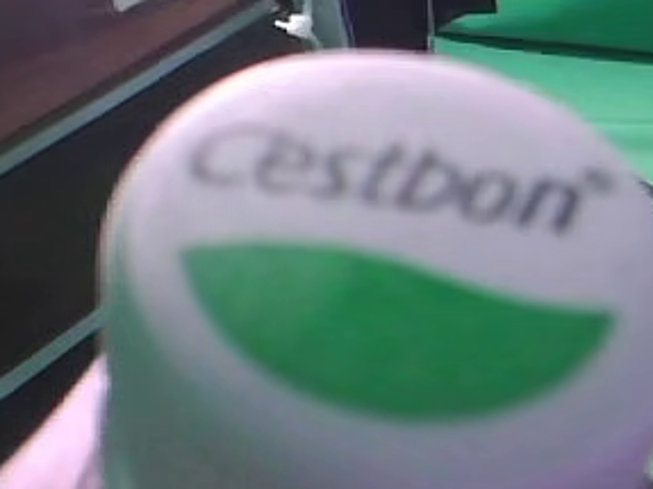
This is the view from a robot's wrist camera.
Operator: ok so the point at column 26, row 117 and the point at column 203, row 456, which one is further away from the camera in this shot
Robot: point at column 26, row 117
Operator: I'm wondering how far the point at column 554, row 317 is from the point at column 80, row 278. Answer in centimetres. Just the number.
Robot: 45.3
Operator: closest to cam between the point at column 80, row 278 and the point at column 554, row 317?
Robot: point at column 554, row 317
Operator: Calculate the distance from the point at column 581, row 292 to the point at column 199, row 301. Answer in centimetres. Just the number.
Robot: 2.1
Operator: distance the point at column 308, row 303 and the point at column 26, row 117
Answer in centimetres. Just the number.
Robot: 41.5
